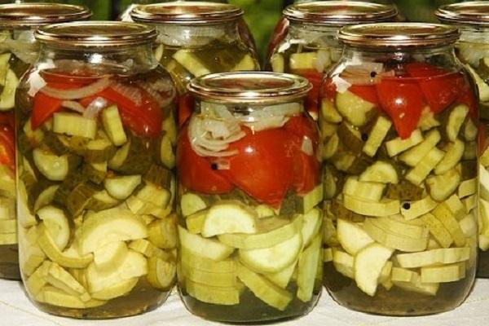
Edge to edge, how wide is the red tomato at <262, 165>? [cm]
about 5 cm
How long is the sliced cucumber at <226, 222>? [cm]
about 4 cm
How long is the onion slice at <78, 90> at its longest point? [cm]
about 5 cm
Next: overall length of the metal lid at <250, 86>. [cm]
about 9 cm
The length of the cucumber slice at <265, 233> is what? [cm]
about 6 cm
